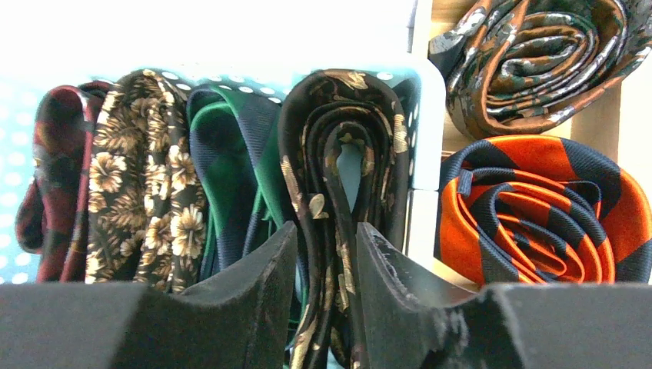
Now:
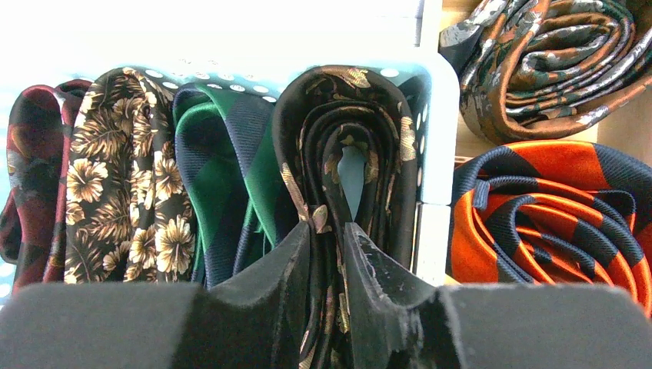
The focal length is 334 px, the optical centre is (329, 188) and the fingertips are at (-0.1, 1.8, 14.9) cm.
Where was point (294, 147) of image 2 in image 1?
[298, 143]
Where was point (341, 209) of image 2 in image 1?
[340, 198]
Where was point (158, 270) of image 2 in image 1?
[174, 255]
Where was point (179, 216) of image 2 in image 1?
[192, 205]
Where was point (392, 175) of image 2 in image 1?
[387, 168]
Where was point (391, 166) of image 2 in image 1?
[386, 160]
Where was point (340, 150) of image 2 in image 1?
[339, 146]
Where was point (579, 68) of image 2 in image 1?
[551, 73]
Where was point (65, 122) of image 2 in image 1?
[88, 119]
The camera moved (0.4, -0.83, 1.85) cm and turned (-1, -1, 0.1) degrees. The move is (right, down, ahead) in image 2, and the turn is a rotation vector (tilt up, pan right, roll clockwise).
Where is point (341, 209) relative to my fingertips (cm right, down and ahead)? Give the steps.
Match in image 1: (340, 198)
Lens distortion: small
Corrected for the turn = (340, 198) rotated by (1, 1, -0.1) degrees = (346, 192)
Disparity in y = 192 - 209 = -17 px
Pixels from centre = 192 - 188 = 4 px
Depth = (focal length × move down - pixels from centre × move ahead) / disparity = (334 × (-0.83) - 4 × 1.85) / (-17) = (-277.22 - 7.4) / (-17) = -284.62 / (-17) = 16.7 cm
Right of the camera = (x - centre x) × depth / focal length = (341 - 329) × 16.7 / 334 = 0.6 cm
Down from the camera = (y - centre y) × depth / focal length = (209 - 188) × 16.7 / 334 = 1.1 cm
Offset = (right, down, depth) - fingertips = (0.6, 1.1, 16.7) - (-0.1, 1.8, 14.9) = (0.7, -0.7, 1.8) cm
Between the fingers? no
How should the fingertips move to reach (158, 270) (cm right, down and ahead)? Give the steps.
Match in image 1: (174, 255)
Lens distortion: small
Corrected for the turn = (174, 255) rotated by (1, 1, -0.1) degrees = (182, 249)
Disparity in x = 182 - 158 = 24 px
Pixels from centre = 182 - 329 = -147 px
Depth = (focal length × move right - pixels from centre × move ahead) / disparity = (334 × 0.4 - (-147) × 1.85) / 24 = (133.6 - (-271.95)) / 24 = 405.55 / 24 = 16.9 cm
Right of the camera = (x - centre x) × depth / focal length = (158 - 329) × 16.9 / 334 = -8.7 cm
Down from the camera = (y - centre y) × depth / focal length = (270 - 188) × 16.9 / 334 = 4.1 cm
Offset = (right, down, depth) - fingertips = (-8.7, 4.1, 16.9) - (-0.1, 1.8, 14.9) = (-8.6, 2.3, 2.0) cm
Between the fingers? no
